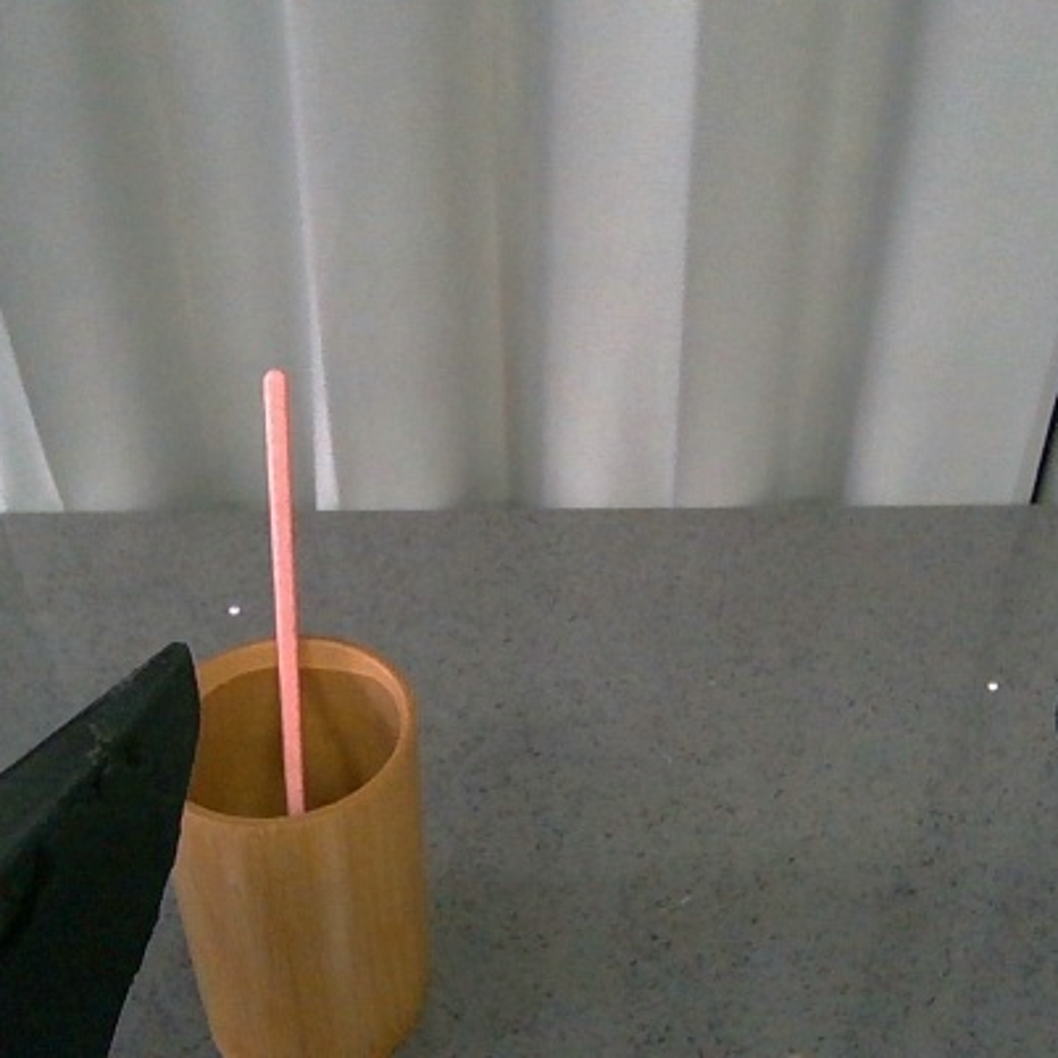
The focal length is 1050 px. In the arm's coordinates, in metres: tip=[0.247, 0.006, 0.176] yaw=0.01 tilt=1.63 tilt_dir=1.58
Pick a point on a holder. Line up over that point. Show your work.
Holder: at (303, 885)
Where the gripper would land: below the image
Offset right in the image ≈ -0.074 m
Offset up in the image ≈ 0.127 m
Image right, in the arm's axes = (cos(yaw), sin(yaw)) = (cos(0.01), sin(0.01)) = (1.000, 0.010)
Image up, in the arm's axes = (-sin(yaw), cos(yaw)) = (-0.010, 1.000)
Move = offset right × image right + offset up × image up = -0.074 × (1.000, 0.010) + 0.127 × (-0.010, 1.000) = (-0.075, 0.126) m
Goal = tip + move = (0.247, 0.006) + (-0.075, 0.126) = (0.172, 0.132) m
Length of the move = √((-0.075)² + 0.126²) = 0.147 m
Lined up to begin with (within 0.02 m)? 0.147 ≥ 0.02, so no
